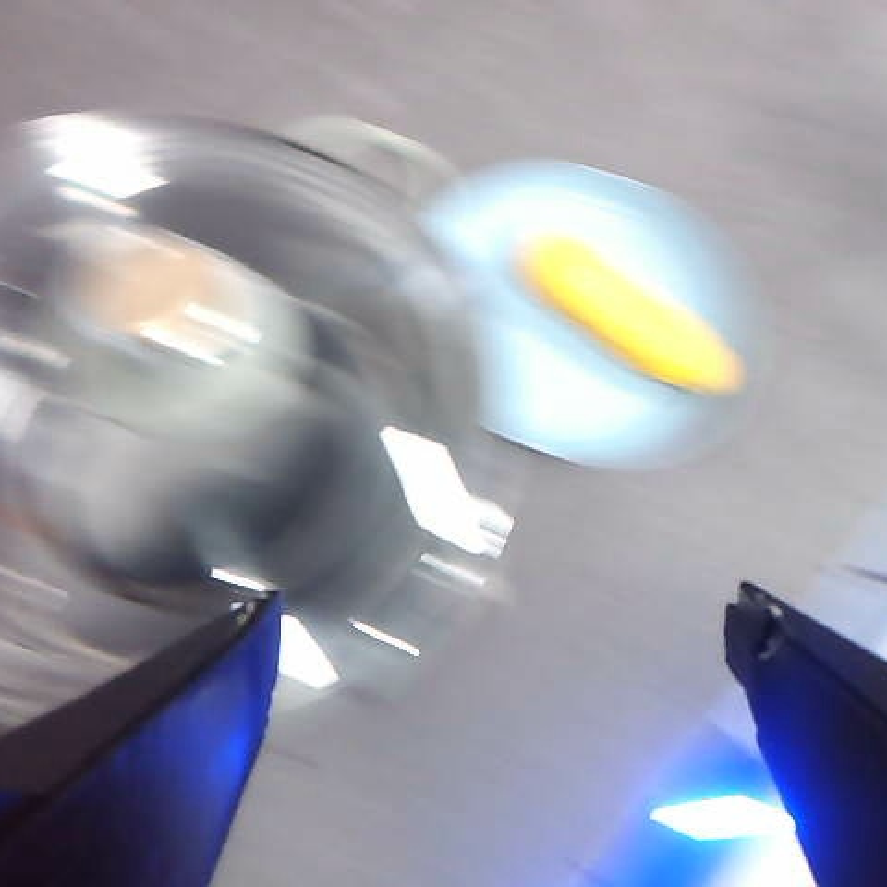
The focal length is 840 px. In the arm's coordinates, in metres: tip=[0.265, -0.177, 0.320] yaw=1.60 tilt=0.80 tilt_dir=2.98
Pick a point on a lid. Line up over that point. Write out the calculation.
Lid: pixel (180, 370)
Going straight down, the gripper lands at: (389, 767)
Gap right in the picture ~ -0.086 m
Gap up in the picture ~ 0.115 m
Picture right, in the arm's axes = (cos(yaw), sin(yaw)) = (cos(1.60), sin(1.60)) = (-0.029, 1.000)
Picture up, in the arm's axes = (-sin(yaw), cos(yaw)) = (-1.000, -0.029)
Move = gap right * picture right + gap up * picture up = -0.086 * (-0.029, 1.000) + 0.115 * (-1.000, -0.029) = (-0.113, -0.089) m
New position = tip + move = (0.265, -0.177) + (-0.113, -0.089) = (0.152, -0.266) m
Distance to move = sqrt((-0.113)**2 + (-0.089)**2) = 0.144 m
Already lined up (within 0.02 m)? 0.144 >= 0.02, so no
